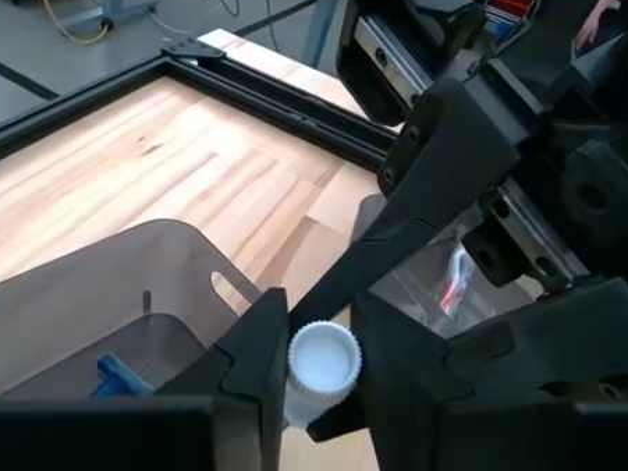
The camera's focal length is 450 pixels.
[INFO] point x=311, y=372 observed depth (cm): 9.2
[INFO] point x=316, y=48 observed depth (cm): 221.8
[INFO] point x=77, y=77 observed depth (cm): 202.0
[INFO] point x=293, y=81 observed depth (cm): 60.9
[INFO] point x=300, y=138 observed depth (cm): 52.1
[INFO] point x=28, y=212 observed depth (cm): 34.0
